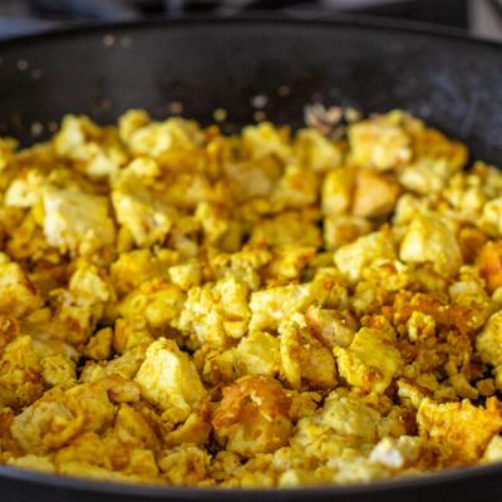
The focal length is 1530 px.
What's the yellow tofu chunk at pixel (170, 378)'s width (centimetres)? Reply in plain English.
About 2.2 cm, judging by the image.
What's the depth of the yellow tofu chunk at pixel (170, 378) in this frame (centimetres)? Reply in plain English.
57.6 cm or so.
